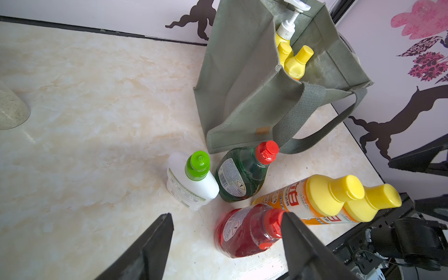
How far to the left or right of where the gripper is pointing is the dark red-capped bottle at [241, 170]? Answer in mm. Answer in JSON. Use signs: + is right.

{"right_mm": 27}

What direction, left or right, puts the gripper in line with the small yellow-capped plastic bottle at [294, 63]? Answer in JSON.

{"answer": "right"}

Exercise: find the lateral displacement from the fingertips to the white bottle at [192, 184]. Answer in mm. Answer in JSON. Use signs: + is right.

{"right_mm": -44}

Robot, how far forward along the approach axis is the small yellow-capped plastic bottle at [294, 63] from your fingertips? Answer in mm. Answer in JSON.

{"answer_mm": 311}

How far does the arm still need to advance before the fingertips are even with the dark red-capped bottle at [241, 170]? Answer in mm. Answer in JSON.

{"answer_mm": 144}

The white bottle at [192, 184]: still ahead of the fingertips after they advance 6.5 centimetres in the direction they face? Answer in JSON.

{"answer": true}

